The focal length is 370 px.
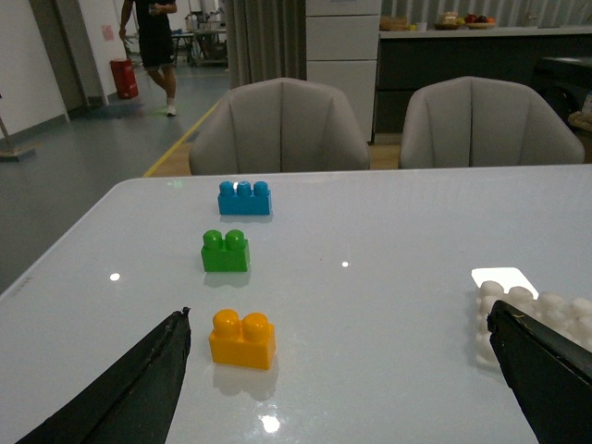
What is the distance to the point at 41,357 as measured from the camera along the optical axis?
43.0 cm

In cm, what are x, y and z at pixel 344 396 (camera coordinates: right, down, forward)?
(4.9, 17.0, 37.1)

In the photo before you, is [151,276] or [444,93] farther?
[444,93]

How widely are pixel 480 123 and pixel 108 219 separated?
3.192 feet

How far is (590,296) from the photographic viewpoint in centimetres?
47.6

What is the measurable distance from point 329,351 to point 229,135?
749 mm

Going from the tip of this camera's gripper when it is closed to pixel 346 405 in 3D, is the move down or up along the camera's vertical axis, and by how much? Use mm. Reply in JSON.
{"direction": "down", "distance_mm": 154}

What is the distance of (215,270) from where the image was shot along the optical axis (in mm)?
552

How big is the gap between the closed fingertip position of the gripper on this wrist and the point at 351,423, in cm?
29.7

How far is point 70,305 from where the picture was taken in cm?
50.9

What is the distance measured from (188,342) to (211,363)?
0.336m

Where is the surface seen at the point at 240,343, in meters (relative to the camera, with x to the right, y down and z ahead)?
(-0.057, 0.121, 0.383)

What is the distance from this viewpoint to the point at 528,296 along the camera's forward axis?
43.4 cm

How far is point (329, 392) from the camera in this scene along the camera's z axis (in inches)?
14.74

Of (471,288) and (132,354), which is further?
(471,288)

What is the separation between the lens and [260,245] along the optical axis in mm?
620

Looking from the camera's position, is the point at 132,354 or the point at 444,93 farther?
the point at 444,93

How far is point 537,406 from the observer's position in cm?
8.2

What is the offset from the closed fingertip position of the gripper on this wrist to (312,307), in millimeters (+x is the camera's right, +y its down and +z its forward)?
(13, 84, 383)

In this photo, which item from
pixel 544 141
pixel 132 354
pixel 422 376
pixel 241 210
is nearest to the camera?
pixel 132 354

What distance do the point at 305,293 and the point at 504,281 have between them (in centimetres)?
28.1

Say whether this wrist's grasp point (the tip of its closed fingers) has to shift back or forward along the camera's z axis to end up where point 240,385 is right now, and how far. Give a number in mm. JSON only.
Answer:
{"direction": "forward", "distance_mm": 282}

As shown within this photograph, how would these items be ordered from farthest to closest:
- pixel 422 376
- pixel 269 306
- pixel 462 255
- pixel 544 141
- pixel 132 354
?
pixel 544 141
pixel 462 255
pixel 269 306
pixel 422 376
pixel 132 354

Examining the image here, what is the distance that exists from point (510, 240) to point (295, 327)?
1.333ft

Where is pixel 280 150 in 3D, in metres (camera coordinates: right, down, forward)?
(-0.042, -0.217, 1.042)

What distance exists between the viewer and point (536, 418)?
0.083 meters

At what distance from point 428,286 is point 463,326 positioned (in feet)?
0.263
